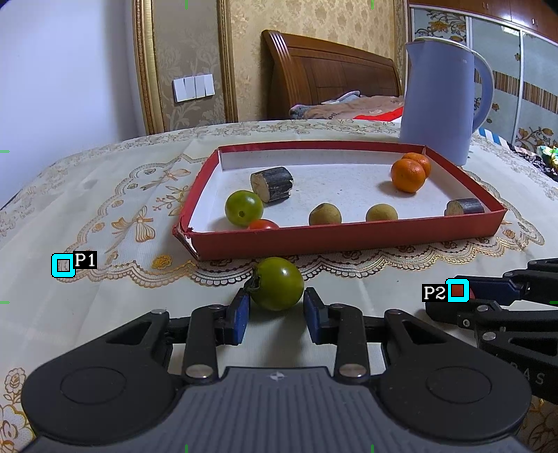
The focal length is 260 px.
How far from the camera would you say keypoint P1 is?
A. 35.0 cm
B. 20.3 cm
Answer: B.
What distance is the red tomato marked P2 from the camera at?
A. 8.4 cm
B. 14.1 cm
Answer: B.
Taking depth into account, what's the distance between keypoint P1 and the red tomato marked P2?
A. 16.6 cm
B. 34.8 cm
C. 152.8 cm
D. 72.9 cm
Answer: B.
